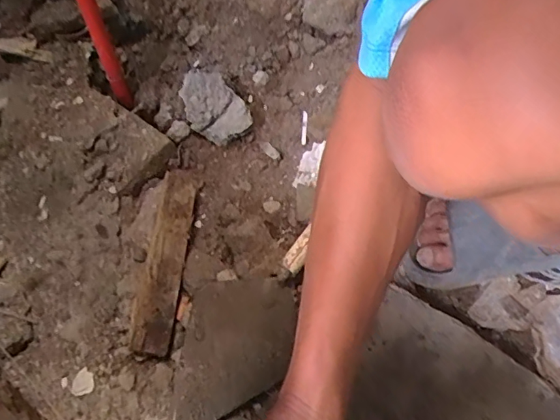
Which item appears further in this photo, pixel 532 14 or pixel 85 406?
pixel 85 406

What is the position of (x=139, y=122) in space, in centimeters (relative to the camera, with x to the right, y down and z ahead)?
(-19.6, -12.3, 69.1)

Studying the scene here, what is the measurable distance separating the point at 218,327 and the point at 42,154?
1.100ft

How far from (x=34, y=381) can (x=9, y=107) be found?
0.367 metres

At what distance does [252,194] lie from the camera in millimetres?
696

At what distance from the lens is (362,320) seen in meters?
0.326

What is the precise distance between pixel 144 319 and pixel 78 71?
39.9cm

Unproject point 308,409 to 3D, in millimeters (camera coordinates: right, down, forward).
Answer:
(18, 124, 299)

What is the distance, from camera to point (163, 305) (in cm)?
57.8

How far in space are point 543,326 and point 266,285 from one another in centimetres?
33.0

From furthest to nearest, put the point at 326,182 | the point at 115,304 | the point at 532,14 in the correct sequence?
the point at 115,304 → the point at 326,182 → the point at 532,14

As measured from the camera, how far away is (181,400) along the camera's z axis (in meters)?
0.523

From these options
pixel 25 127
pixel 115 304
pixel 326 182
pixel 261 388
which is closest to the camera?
pixel 326 182

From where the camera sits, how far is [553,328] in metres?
0.537

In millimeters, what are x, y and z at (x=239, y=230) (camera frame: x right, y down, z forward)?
(-52, 27, 631)

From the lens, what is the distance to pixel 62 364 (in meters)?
0.561

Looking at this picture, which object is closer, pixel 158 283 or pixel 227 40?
pixel 158 283

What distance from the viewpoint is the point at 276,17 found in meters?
0.753

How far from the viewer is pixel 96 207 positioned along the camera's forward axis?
0.643 metres

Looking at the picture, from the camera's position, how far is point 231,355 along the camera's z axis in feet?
1.796

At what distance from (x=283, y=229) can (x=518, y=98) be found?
507 mm

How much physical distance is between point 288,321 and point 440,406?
7.63 inches

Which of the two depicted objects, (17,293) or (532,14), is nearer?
(532,14)
